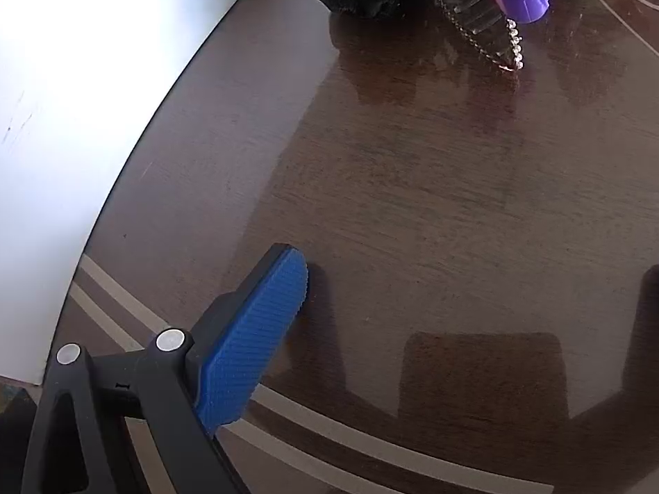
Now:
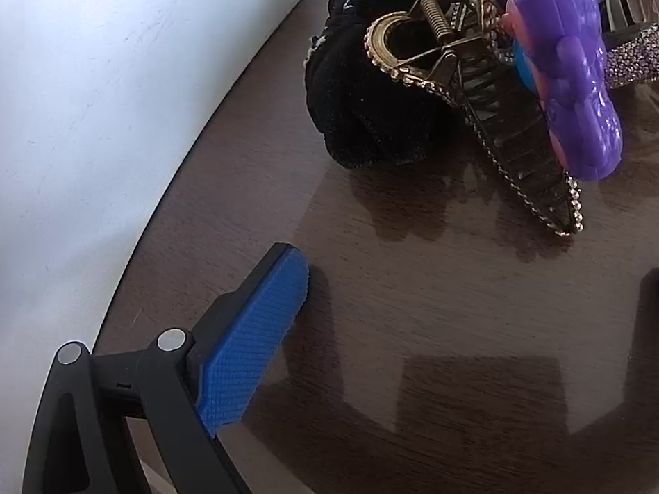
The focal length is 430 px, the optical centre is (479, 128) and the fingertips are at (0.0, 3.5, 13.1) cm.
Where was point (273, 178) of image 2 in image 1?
[274, 50]
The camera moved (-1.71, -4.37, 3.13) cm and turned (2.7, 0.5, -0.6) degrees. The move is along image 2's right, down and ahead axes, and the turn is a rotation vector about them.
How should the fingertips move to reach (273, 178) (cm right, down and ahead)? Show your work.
Match in image 1: (274, 50)
Lens distortion: too large to triangulate
Depth by eye ≈ 13.6 cm
Right of the camera ≈ -7.1 cm
Down from the camera ≈ 1.8 cm
From the fingertips = (right, down, depth) - fingertips = (-7.1, 1.8, 13.6) - (0.0, 3.5, 13.1) = (-7.1, -1.7, 0.5) cm
Between the fingers? no
